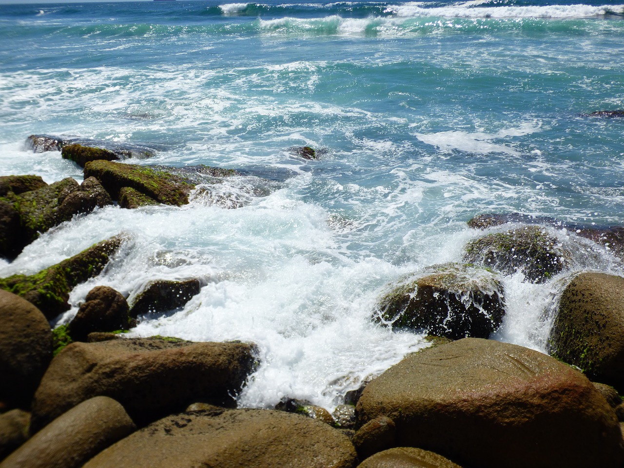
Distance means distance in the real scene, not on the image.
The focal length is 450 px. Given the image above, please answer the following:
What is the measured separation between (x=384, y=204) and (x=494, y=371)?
5.64m

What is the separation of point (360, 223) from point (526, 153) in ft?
18.4

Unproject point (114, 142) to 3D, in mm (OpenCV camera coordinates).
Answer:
(-5101, -2364, 11688)

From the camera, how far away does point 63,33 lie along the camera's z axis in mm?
36062

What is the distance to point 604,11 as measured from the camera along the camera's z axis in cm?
3319

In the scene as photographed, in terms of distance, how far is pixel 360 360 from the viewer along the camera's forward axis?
5043 millimetres

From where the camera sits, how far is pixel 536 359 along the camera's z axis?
3.91 m

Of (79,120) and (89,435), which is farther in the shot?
(79,120)

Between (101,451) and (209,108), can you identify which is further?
(209,108)

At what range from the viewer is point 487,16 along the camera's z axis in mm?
35375

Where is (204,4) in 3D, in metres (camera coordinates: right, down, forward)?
(-14.13, -30.22, 59.41)

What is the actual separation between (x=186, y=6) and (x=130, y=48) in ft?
108

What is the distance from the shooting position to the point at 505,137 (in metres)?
12.5

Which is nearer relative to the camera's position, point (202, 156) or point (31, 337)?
point (31, 337)

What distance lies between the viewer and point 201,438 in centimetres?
346

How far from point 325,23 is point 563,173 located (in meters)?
30.6

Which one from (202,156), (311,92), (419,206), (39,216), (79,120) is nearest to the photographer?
(39,216)

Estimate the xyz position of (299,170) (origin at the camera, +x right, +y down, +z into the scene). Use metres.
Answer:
(-0.29, -1.48, 10.61)

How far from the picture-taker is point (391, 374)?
14.2 ft

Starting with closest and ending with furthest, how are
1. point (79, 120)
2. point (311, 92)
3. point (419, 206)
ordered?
point (419, 206) → point (79, 120) → point (311, 92)

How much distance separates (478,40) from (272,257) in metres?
26.3

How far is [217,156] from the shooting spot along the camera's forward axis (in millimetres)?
11508

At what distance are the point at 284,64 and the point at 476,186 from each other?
15199mm
